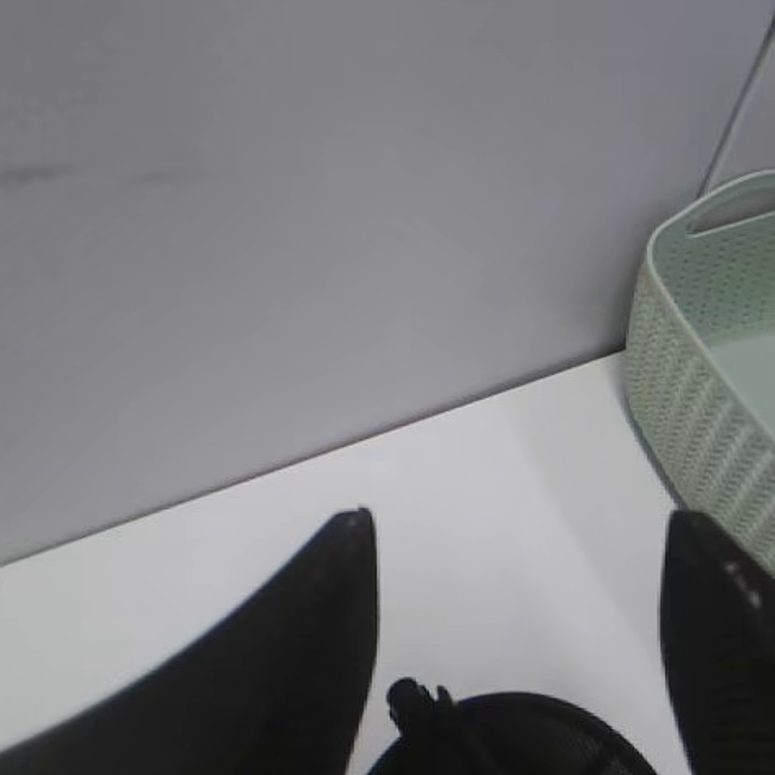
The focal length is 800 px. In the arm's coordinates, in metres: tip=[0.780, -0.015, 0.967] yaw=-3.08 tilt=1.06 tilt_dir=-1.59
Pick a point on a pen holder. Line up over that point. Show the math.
Pen holder: pixel (518, 744)
Going straight down, the gripper lands at: (456, 739)
Error right in the image ≈ 0.016 m
Error up in the image ≈ 0.002 m
Image right, in the arm's axes = (cos(yaw), sin(yaw)) = (cos(-3.08), sin(-3.08)) = (-0.998, -0.062)
Image up, in the arm's axes = (-sin(yaw), cos(yaw)) = (0.062, -0.998)
Move = error right · image right + error up · image up = 0.016 · (-0.998, -0.062) + 0.002 · (0.062, -0.998) = (-0.016, -0.003) m
Goal = tip + move = (0.780, -0.015) + (-0.016, -0.003) = (0.764, -0.018) m
Distance to move = √((-0.016)² + (-0.003)²) = 0.016 m
Already lined up (within 0.02 m)? 0.016 < 0.02, so yes
